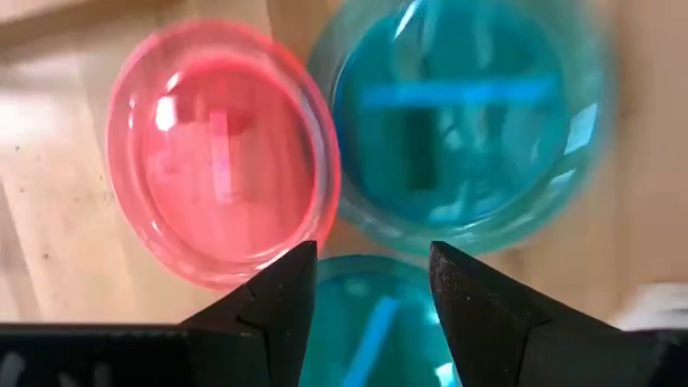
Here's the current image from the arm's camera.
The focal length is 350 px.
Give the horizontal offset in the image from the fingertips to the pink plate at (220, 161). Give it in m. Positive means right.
-0.090
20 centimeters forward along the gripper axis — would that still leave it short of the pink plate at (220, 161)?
no
